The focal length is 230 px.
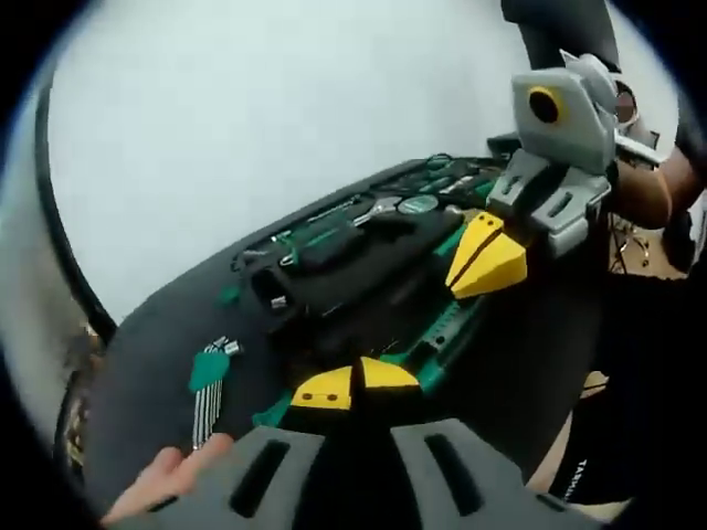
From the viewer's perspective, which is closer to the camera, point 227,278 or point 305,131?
point 227,278

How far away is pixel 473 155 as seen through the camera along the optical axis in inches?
41.45

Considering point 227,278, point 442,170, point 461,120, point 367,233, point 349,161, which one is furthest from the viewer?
point 461,120

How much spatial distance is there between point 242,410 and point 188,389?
0.089 m

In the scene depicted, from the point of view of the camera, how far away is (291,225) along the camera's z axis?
0.394 m

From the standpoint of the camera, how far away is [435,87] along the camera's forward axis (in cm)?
78.3

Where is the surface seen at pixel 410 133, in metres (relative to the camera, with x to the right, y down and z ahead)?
(0.209, -0.514, 0.798)

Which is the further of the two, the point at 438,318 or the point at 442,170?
the point at 442,170

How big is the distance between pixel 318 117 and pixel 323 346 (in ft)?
2.239

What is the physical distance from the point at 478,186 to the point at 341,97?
56.0cm

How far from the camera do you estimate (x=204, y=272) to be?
17.47 inches

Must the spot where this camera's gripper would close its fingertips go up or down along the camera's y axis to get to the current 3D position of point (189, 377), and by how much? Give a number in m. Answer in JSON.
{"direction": "down", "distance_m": 0.070}

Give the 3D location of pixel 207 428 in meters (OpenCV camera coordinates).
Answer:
(-0.122, 0.134, 0.124)

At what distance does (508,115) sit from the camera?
1.164m

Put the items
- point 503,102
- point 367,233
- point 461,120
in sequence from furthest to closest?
point 503,102 > point 461,120 > point 367,233

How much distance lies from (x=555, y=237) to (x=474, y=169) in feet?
1.268

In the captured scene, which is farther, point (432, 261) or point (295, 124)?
point (295, 124)

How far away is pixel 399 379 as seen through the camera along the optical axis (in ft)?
0.280

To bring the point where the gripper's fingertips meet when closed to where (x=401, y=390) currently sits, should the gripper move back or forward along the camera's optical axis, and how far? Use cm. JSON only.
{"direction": "back", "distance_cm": 4.7}

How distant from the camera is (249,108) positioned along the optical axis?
0.484 m

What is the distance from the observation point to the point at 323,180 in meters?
0.685

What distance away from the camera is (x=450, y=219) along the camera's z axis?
0.792 feet

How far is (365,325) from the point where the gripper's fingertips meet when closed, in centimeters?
3.0

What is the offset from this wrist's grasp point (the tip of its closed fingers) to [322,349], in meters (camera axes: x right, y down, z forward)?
(-0.020, 0.005, 0.021)

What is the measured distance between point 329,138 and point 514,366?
28.69 inches

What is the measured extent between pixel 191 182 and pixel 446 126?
1.034 meters

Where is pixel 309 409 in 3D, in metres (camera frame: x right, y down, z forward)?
(-0.016, 0.050, 0.068)
